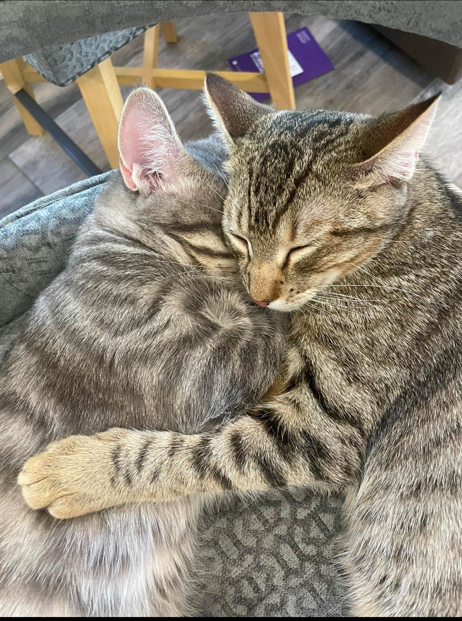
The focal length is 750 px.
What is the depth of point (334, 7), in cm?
62.7
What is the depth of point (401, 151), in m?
0.69
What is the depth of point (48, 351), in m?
0.81
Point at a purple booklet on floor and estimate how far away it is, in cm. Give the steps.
Pixel: (297, 60)
Edges: (233, 70), (325, 54)
Size in pixels = sqrt((325 - 233)^2 + (70 - 54)^2) = 93 px
True size: about 17.0 cm
Depth = focal length * true size / size in pixels = 750 * 17.0 / 93 = 137.1 cm
